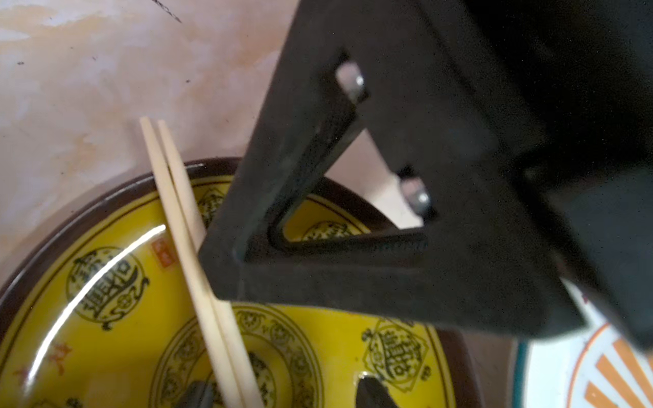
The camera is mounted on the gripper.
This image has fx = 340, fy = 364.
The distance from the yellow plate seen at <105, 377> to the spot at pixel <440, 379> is 10.8cm.
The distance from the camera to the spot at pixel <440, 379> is 12.3cm.
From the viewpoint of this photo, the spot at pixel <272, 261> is 8.4cm away.
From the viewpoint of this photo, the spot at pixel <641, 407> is 14.8cm away.
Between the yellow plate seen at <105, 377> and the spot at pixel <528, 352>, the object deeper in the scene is the spot at pixel <528, 352>.
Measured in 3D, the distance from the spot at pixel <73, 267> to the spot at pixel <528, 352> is 15.1cm.
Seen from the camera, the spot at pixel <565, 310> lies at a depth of 5.1cm.
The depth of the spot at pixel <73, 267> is 9.8cm.
